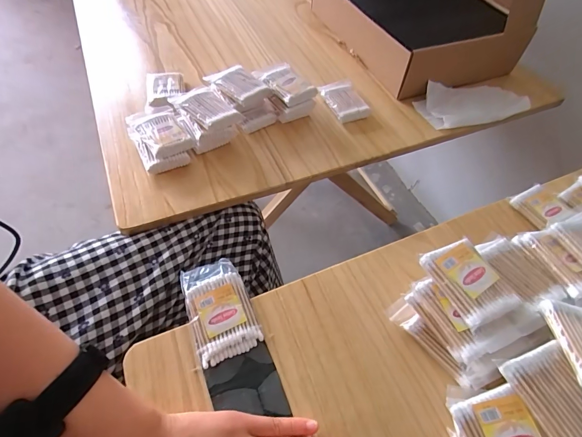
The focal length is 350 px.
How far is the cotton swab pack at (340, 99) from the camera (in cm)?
55.6
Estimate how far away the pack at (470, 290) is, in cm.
30.2
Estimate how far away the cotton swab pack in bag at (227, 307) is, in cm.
34.7
